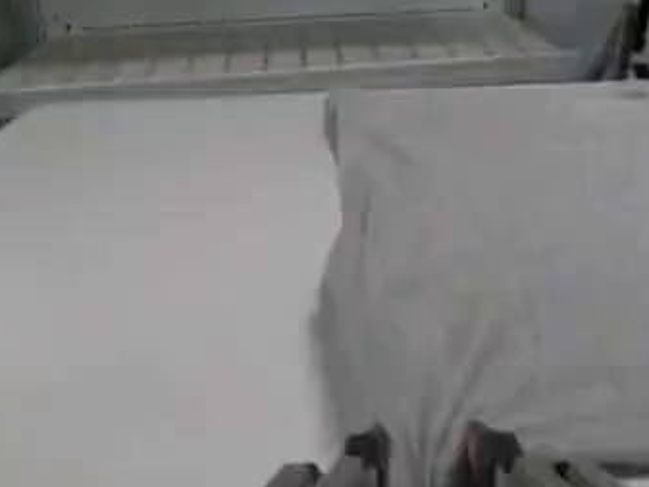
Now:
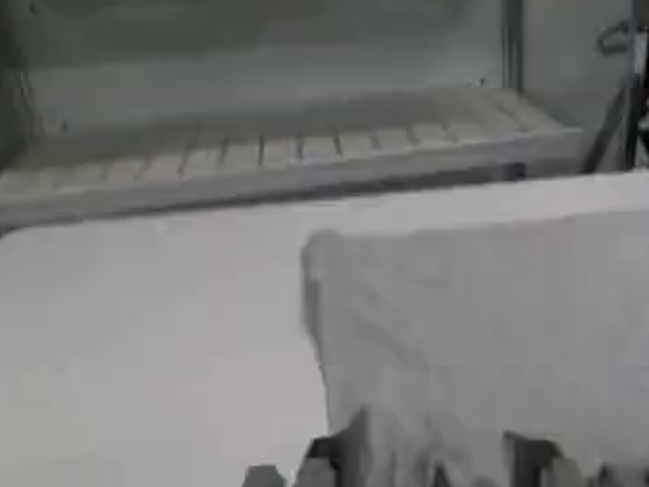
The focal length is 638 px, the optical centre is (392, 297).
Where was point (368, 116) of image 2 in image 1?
[371, 32]
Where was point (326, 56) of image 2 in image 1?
out of view
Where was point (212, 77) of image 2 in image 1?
out of view
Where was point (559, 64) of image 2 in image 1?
out of view
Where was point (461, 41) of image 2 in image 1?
out of view
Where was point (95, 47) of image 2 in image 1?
out of view
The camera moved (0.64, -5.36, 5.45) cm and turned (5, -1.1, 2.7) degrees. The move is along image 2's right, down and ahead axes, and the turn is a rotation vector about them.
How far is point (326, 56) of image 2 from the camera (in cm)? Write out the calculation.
Same point in image 1: out of view, so can't triangulate
Estimated depth ~ 119.3 cm
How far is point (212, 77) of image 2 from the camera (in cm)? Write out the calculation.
Same point in image 1: out of view, so can't triangulate
Estimated depth ~ 117.7 cm
